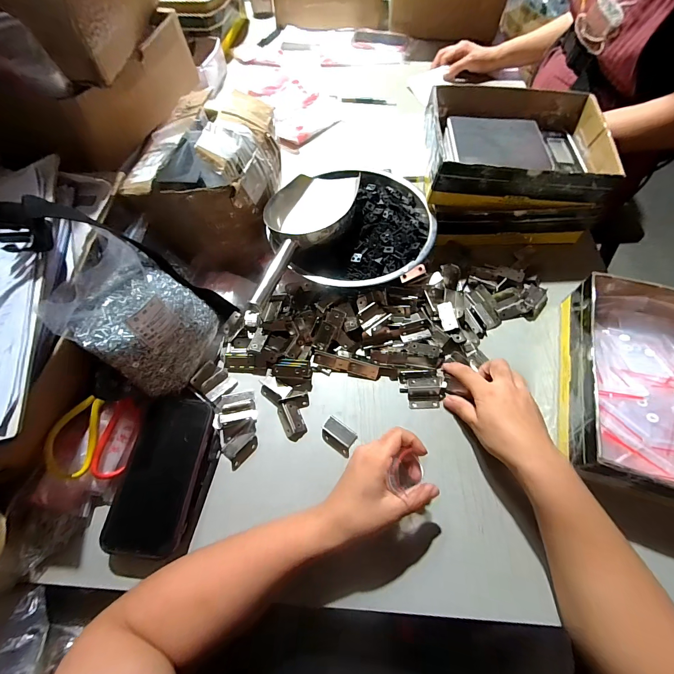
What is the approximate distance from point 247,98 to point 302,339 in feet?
1.234

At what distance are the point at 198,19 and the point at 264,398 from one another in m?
0.917

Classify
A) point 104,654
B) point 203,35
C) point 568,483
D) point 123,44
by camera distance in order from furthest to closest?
point 203,35, point 123,44, point 568,483, point 104,654

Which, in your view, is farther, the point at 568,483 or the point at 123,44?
the point at 123,44

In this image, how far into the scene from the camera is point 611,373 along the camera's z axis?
0.400m

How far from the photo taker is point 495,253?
545 millimetres

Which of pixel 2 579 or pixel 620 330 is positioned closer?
pixel 2 579

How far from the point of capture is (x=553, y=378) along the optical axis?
43.3cm

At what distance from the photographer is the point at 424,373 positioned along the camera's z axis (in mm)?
430

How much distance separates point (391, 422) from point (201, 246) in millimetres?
363

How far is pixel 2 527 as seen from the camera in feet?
1.013

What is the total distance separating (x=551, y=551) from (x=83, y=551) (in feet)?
1.581

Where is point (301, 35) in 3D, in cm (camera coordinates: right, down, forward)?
(-9.7, -82.6, 89.2)

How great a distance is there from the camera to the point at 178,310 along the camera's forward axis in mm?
378

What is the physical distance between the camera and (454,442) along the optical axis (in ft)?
1.311

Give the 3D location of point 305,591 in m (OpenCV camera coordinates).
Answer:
(-0.031, 0.248, 0.317)

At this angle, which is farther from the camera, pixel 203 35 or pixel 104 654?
pixel 203 35

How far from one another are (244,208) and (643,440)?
1.866 ft

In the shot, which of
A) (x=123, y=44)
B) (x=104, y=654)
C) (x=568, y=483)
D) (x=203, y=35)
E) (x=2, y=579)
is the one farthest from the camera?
(x=203, y=35)

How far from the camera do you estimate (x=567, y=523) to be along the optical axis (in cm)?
29.4

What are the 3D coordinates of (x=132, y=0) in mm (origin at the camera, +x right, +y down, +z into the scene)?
(-274, -451, 437)

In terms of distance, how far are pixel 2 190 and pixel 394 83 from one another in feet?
2.624

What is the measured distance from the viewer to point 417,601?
32.8cm
